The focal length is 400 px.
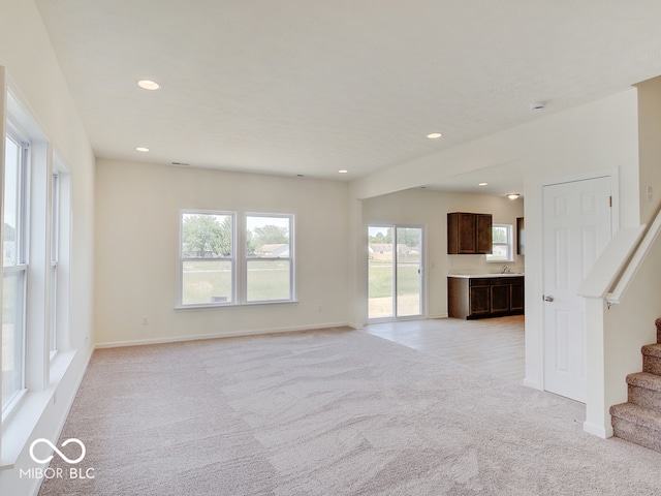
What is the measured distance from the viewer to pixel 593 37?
2.46 meters

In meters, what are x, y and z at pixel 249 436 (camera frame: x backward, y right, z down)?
(-2.89, -0.59, 1.36)

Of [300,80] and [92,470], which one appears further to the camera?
[300,80]

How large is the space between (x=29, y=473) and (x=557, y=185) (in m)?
4.43

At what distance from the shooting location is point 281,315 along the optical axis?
675 centimetres

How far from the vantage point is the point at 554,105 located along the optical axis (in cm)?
356

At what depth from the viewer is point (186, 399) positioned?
363 cm

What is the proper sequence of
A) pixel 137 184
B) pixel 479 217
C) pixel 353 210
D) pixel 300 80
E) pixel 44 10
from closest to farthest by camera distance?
pixel 44 10
pixel 300 80
pixel 137 184
pixel 353 210
pixel 479 217

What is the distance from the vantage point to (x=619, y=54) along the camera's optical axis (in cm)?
266

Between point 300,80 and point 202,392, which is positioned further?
point 202,392

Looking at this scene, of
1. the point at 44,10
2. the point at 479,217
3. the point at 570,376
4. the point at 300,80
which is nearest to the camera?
the point at 44,10

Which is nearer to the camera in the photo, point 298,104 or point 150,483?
point 150,483

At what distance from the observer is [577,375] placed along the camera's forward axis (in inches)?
140

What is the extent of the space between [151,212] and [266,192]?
5.94 feet

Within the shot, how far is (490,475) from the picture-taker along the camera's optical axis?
7.77ft

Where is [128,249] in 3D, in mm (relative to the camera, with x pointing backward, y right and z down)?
(-5754, -2908, 22)

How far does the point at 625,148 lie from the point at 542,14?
1.65m

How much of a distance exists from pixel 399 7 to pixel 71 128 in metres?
2.99

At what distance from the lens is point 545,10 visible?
218 cm

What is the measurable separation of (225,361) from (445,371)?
260cm

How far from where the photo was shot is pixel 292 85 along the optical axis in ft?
10.3

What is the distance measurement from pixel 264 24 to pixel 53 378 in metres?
2.80

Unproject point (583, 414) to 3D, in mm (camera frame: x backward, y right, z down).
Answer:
(-3256, 2058, 1360)
